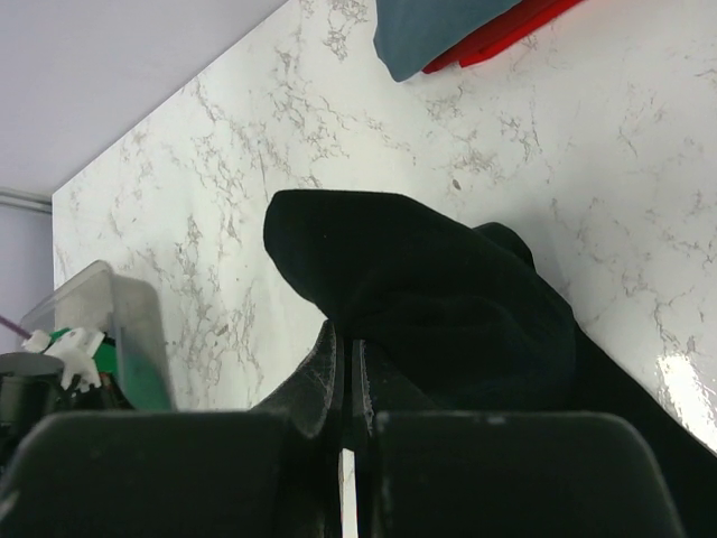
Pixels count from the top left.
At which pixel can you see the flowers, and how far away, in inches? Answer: Not in frame
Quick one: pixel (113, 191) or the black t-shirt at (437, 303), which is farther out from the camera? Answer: pixel (113, 191)
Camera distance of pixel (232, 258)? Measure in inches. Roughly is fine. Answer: 23
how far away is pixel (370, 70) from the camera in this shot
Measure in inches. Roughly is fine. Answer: 20
